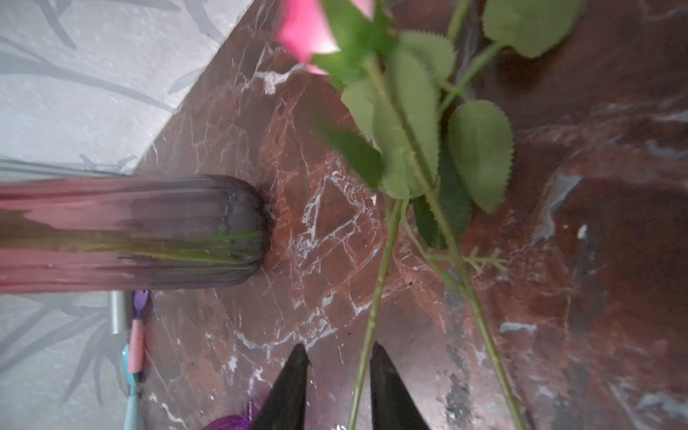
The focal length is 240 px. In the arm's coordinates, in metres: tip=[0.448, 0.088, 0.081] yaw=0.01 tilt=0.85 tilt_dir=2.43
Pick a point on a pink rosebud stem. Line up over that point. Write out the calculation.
Pink rosebud stem: pixel (376, 298)
Where the gripper would land: (412, 310)
Error right in the picture: about -0.025 m
Error up in the picture: about 0.002 m
Picture right, in the arm's axes = (cos(yaw), sin(yaw)) = (cos(0.01), sin(0.01)) = (1.000, 0.010)
Picture up, in the arm's axes = (-sin(yaw), cos(yaw)) = (-0.010, 1.000)
Move = error right * picture right + error up * picture up = -0.025 * (1.000, 0.010) + 0.002 * (-0.010, 1.000) = (-0.025, 0.002) m
Goal = tip + move = (0.448, 0.088) + (-0.025, 0.002) = (0.423, 0.090) m
Distance to move = sqrt((-0.025)^2 + 0.002^2) = 0.025 m
Already lined up (within 0.02 m)? 0.025 >= 0.02, so no
